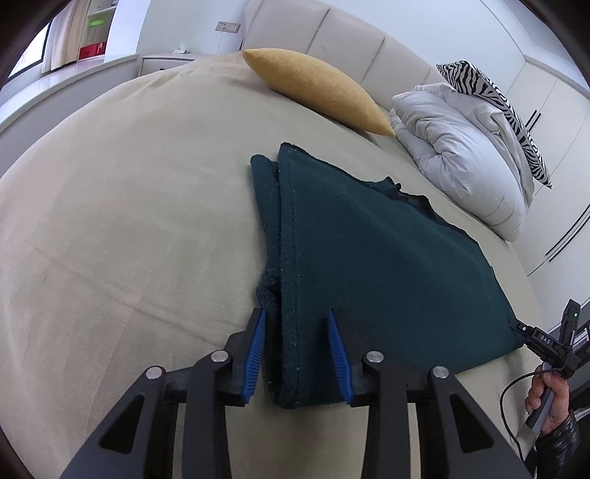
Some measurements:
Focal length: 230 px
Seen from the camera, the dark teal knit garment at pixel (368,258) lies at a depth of 18.8 cm.
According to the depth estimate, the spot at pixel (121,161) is 15.4 cm from the camera.
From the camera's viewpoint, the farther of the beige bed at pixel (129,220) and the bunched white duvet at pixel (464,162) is the bunched white duvet.
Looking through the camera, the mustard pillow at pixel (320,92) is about 44.2 cm away.
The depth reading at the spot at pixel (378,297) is 17.1 cm.
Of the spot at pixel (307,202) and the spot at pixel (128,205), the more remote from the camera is the spot at pixel (307,202).
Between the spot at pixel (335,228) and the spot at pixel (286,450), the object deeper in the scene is the spot at pixel (335,228).
